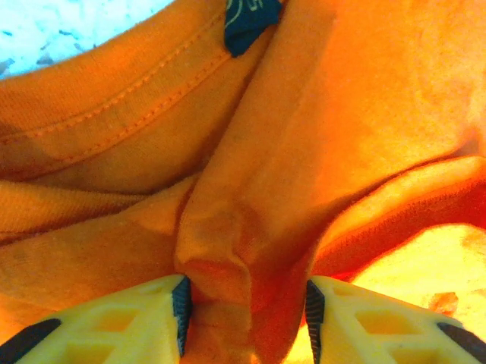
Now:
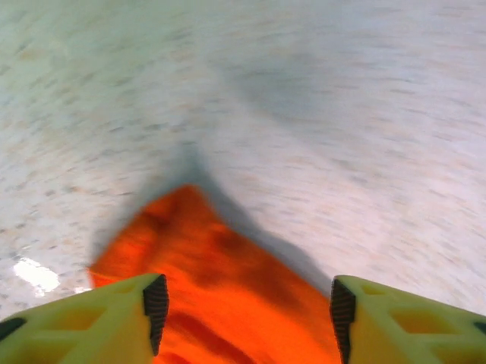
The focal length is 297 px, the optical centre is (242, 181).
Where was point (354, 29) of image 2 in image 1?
out of view
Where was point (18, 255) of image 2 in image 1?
out of view
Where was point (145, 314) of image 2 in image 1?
on the gripper
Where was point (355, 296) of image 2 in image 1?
on the gripper
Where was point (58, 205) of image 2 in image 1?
out of view
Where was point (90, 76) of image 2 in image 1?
out of view
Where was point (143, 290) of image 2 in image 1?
on the gripper
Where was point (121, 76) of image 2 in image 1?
out of view
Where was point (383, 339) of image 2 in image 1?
on the gripper
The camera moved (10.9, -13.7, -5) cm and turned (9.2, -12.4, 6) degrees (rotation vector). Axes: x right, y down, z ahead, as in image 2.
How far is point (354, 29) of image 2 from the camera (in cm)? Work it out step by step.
Match in image 1: out of view, so can't triangulate
Depth ≈ 14.2 cm
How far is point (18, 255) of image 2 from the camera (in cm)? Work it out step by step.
Match in image 1: out of view, so can't triangulate
Depth ≈ 12.9 cm
